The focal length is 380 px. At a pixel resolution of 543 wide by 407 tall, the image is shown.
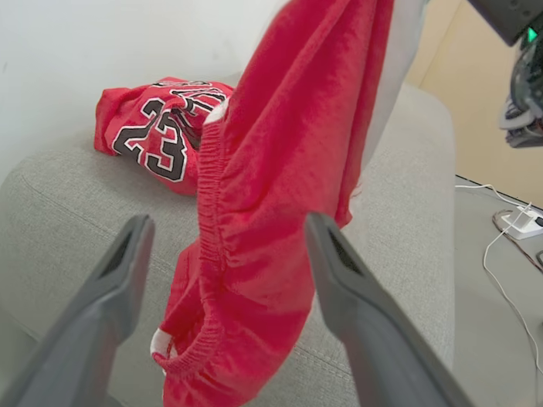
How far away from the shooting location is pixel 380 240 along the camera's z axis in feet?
1.472

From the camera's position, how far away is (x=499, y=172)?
1.577 meters

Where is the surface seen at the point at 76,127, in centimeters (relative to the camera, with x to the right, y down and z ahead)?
(-42.2, -16.6, 77.0)

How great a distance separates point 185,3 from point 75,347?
1.041 m

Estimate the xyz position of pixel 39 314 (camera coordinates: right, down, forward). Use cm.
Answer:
(-28.7, 13.9, 43.4)

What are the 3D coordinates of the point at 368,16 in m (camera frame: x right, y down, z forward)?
(0.042, -0.081, 0.167)

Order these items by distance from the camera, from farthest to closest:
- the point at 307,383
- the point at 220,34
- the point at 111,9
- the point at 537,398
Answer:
the point at 220,34 > the point at 537,398 > the point at 111,9 > the point at 307,383

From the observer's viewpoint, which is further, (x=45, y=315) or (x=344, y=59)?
(x=45, y=315)

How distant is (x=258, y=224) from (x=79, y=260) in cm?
29.3

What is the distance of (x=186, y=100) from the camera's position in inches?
14.50

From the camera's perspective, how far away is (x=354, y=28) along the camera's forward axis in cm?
16.5

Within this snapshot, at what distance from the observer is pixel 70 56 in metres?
0.675

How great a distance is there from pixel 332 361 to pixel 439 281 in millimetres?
179

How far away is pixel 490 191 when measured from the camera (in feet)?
5.252

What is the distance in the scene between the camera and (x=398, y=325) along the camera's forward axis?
0.247ft

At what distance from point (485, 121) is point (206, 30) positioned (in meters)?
1.109

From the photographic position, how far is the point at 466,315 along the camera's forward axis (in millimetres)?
978

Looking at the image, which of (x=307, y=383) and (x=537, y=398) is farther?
(x=537, y=398)

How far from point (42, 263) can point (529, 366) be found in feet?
3.298

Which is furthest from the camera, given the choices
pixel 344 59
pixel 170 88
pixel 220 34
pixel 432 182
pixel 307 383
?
pixel 220 34

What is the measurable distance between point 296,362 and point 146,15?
2.636 ft

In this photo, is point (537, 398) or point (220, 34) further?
point (220, 34)

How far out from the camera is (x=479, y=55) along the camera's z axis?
1439mm
